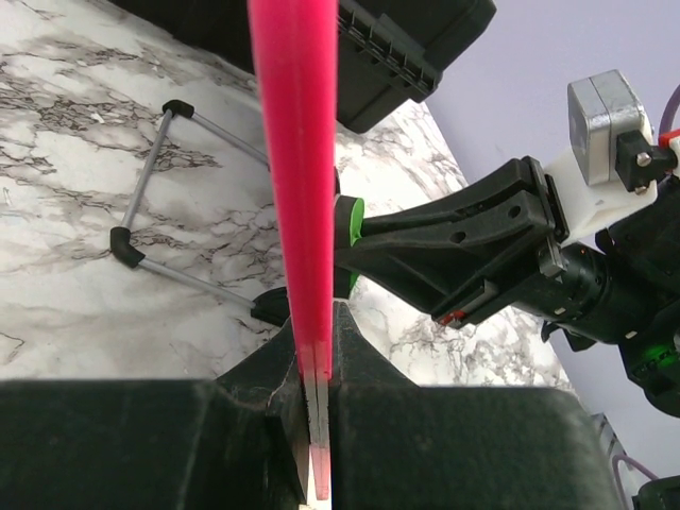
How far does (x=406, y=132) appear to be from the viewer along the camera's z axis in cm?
67.9

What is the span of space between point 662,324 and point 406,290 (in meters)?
0.162

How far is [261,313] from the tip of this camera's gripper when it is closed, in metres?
0.147

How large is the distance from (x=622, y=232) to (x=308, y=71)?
27.0 centimetres

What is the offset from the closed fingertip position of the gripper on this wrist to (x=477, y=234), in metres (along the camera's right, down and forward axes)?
(0.079, -0.033, 0.074)

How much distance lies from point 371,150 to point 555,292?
1.186 ft

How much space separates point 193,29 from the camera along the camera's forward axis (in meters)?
0.356

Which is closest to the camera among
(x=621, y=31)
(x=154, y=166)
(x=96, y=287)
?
(x=96, y=287)

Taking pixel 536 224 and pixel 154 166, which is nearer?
pixel 536 224

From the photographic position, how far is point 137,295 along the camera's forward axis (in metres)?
0.238

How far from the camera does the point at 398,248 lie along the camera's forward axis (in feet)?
0.814

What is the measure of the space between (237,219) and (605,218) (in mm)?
242

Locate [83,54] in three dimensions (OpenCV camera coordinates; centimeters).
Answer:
(-18.4, -14.5, 29.1)

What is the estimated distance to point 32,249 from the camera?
0.211m

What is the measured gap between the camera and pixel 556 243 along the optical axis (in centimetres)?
21.3

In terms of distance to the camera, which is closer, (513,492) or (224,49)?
(513,492)

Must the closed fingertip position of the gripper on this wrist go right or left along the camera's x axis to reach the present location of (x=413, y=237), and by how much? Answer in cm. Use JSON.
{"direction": "right", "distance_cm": 4.8}

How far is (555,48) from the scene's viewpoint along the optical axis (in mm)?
693

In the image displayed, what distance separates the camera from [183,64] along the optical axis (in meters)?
0.363

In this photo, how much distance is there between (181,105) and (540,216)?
0.280 meters

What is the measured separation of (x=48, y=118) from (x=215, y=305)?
152 mm

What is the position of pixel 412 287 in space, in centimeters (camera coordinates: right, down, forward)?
(4.5, 1.8, 26.9)

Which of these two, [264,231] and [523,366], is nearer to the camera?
[264,231]

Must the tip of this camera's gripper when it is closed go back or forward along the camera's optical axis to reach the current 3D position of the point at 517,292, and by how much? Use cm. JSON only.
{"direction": "forward", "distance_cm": 8.3}

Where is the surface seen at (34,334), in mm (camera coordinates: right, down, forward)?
(-145, 35, 194)

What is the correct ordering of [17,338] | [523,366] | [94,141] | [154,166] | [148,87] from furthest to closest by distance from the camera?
[523,366], [148,87], [154,166], [94,141], [17,338]

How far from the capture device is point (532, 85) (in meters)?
0.719
